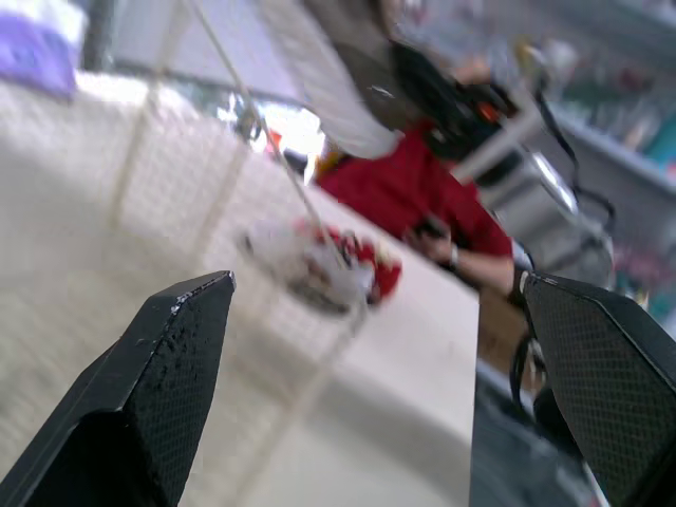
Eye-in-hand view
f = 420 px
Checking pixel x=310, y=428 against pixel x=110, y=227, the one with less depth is pixel x=310, y=428.
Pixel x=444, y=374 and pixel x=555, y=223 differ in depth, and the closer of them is pixel x=555, y=223.
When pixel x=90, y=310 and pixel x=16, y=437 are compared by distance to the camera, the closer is pixel x=16, y=437.
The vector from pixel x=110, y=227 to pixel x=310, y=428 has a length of 27 centimetres.
